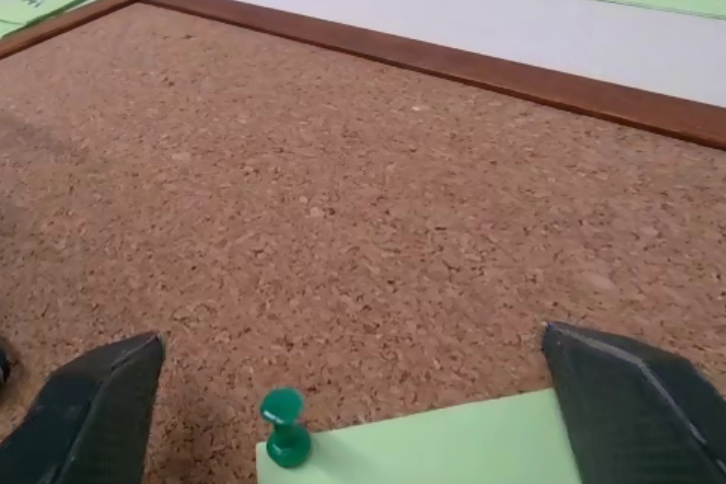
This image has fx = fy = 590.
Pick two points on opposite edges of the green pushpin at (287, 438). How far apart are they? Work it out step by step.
True size ≈ 1.5 cm
Edge pixels: (279, 387), (292, 468)
Size in the image = √((292 − 279)² + (468 − 387)²) = 82 px
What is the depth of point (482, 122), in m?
0.173
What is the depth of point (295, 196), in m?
0.158
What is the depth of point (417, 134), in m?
0.173
